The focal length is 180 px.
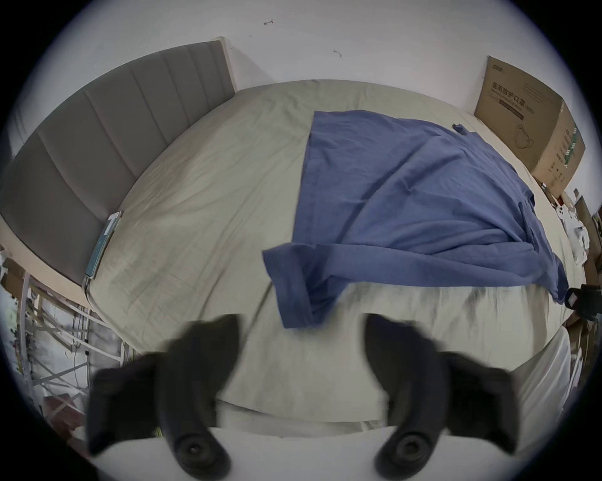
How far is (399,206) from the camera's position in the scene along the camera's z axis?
0.19 m

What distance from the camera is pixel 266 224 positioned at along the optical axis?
0.660ft

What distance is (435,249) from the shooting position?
0.16 metres

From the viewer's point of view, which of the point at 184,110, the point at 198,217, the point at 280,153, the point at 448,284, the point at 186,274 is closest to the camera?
the point at 448,284

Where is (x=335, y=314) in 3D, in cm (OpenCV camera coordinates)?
(3.0, 6.3, 14.4)

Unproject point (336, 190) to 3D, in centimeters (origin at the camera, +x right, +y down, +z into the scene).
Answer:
(4.4, -6.4, 21.6)

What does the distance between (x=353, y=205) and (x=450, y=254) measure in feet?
0.42

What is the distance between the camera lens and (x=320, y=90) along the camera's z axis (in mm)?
522

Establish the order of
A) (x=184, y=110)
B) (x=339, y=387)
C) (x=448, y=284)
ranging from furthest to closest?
(x=184, y=110), (x=448, y=284), (x=339, y=387)

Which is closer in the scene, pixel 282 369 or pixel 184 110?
pixel 282 369

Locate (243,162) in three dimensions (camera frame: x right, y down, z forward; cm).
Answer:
(-9.9, -13.5, 27.6)

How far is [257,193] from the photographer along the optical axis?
231mm

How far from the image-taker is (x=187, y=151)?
0.35 meters

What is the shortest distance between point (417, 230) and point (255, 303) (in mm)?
180

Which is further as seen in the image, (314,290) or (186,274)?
(186,274)

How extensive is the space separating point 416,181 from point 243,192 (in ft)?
0.79

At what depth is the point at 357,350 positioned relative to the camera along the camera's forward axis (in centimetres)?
12.6

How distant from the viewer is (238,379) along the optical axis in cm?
11.8

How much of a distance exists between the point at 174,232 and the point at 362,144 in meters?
0.33

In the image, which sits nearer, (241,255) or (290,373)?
(290,373)

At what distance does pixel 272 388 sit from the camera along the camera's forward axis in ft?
0.37

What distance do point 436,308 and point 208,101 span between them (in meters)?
0.94

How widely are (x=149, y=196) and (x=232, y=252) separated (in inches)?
10.77
